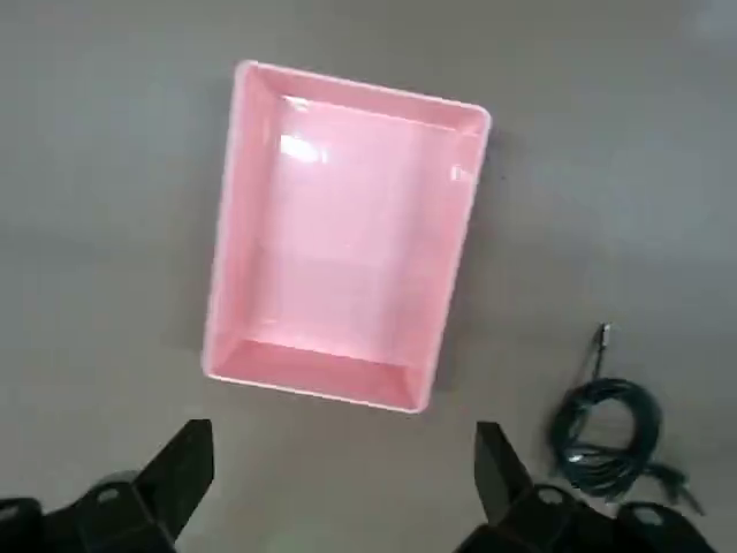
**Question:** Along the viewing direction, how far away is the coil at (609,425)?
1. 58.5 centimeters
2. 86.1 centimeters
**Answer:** 1

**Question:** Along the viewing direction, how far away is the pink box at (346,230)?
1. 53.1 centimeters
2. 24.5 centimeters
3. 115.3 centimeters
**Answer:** 1

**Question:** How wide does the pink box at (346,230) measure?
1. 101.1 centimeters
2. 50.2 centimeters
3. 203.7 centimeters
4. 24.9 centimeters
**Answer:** 4

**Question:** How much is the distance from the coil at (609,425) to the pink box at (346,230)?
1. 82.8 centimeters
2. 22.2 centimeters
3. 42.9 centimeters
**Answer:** 3

